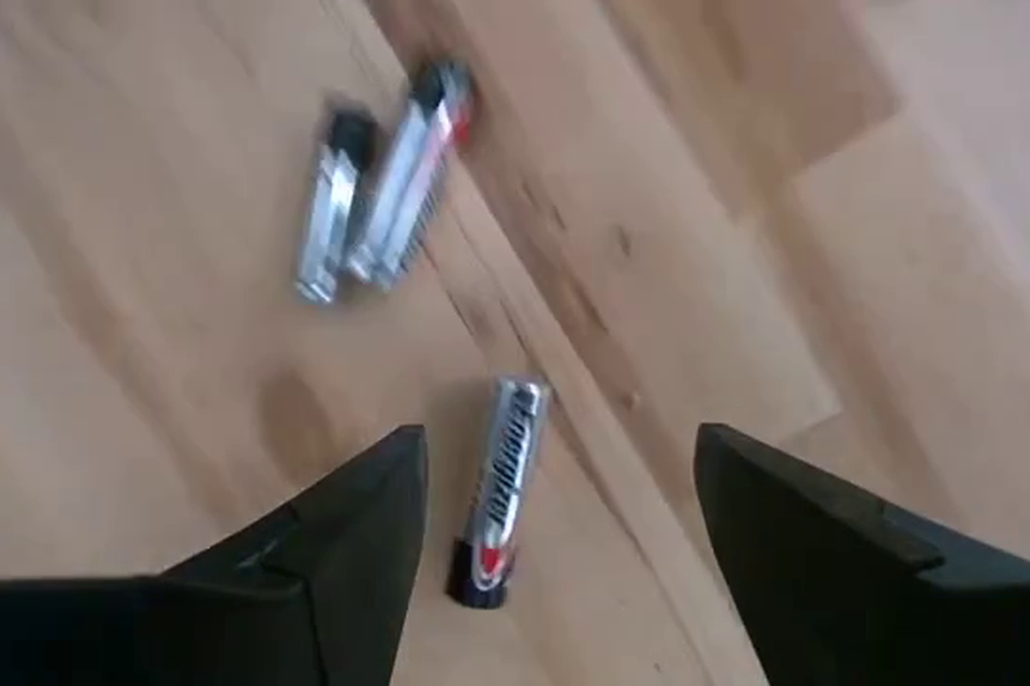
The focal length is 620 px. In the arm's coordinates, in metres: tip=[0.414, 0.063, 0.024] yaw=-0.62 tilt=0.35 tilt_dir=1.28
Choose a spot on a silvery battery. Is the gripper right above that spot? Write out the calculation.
Silvery battery: at (344, 155)
Spot straight below the gripper: (573, 421)
Gap right in the picture: about -0.052 m
Gap up in the picture: about 0.060 m
Picture right, in the arm's axes = (cos(yaw), sin(yaw)) = (cos(-0.62), sin(-0.62)) = (0.814, -0.581)
Picture up, in the arm's axes = (-sin(yaw), cos(yaw)) = (0.581, 0.814)
Move = gap right * picture right + gap up * picture up = -0.052 * (0.814, -0.581) + 0.060 * (0.581, 0.814) = (-0.007, 0.079) m
New position = tip + move = (0.414, 0.063) + (-0.007, 0.079) = (0.407, 0.142) m
Distance to move = sqrt((-0.007)^2 + 0.079^2) = 0.079 m
Lined up (within 0.02 m)? 0.079 >= 0.02, so no
